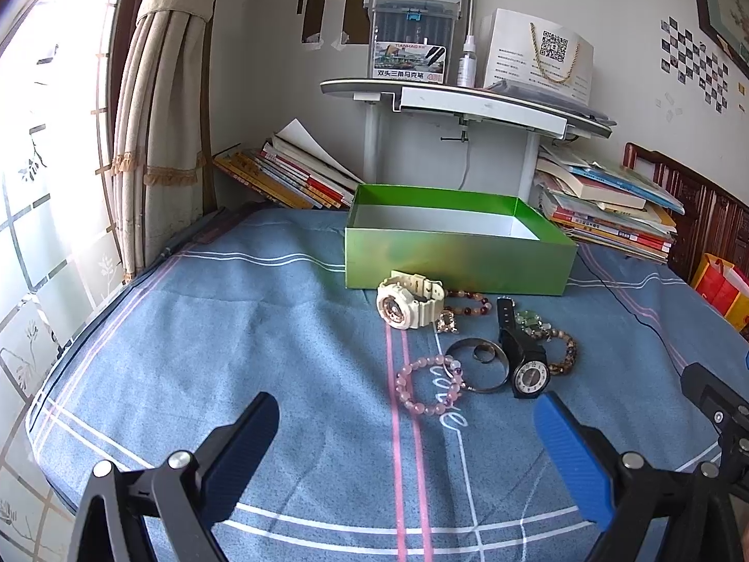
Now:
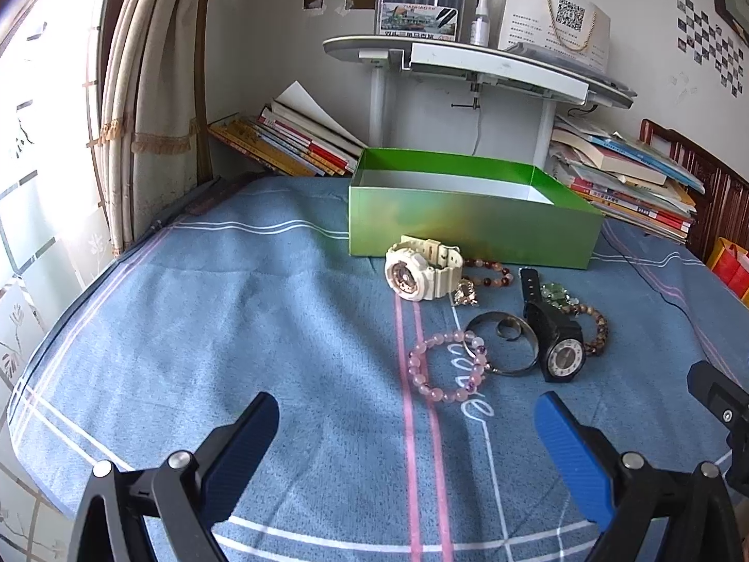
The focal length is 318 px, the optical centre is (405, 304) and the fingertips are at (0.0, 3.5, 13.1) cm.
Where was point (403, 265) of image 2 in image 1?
[392, 298]
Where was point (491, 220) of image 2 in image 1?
[474, 256]
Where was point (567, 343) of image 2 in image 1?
[532, 364]
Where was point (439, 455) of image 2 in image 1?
[420, 457]
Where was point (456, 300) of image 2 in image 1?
[439, 328]
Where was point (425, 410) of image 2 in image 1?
[409, 420]
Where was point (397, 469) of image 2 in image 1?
[386, 468]
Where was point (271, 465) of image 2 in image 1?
[283, 465]
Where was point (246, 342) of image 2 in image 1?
[258, 364]
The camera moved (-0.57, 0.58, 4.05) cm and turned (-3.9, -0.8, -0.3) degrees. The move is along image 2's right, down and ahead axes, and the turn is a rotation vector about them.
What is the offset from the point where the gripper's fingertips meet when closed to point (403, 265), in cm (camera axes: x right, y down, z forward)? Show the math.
In image 1: (392, 298)
Lens distortion: too large to triangulate
Depth: about 24.7 cm
Right of the camera = (x - centre x) * depth / focal length = (403 - 405) * 24.7 / 318 = -0.2 cm
Down from the camera = (y - centre y) * depth / focal length = (265 - 304) * 24.7 / 318 = -3.0 cm
Offset = (right, down, depth) - fingertips = (-0.2, -3.0, 24.7) - (0.0, 3.5, 13.1) = (-0.2, -6.5, 11.6) cm
Between the fingers? no
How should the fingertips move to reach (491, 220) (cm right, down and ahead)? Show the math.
In image 1: (474, 256)
Lens distortion: too large to triangulate
Depth: about 29.0 cm
Right of the camera: about 8.3 cm
Down from the camera: about -8.0 cm
Offset = (right, down, depth) - fingertips = (8.3, -8.0, 29.0) - (0.0, 3.5, 13.1) = (8.3, -11.5, 15.9) cm
Between the fingers? no
